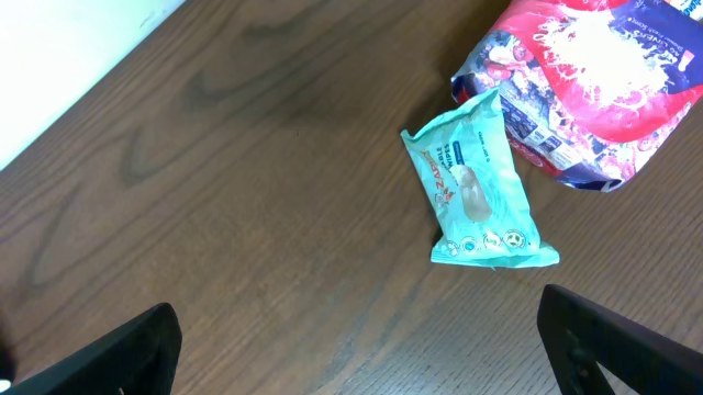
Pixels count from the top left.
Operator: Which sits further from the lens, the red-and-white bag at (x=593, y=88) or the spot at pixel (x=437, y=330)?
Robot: the spot at pixel (x=437, y=330)
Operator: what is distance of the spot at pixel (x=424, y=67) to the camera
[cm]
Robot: around 30.3 cm
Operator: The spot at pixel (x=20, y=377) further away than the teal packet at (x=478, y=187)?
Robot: yes
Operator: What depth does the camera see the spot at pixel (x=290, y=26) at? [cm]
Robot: around 32.3 cm
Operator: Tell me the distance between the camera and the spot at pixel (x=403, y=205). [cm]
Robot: around 28.9 cm
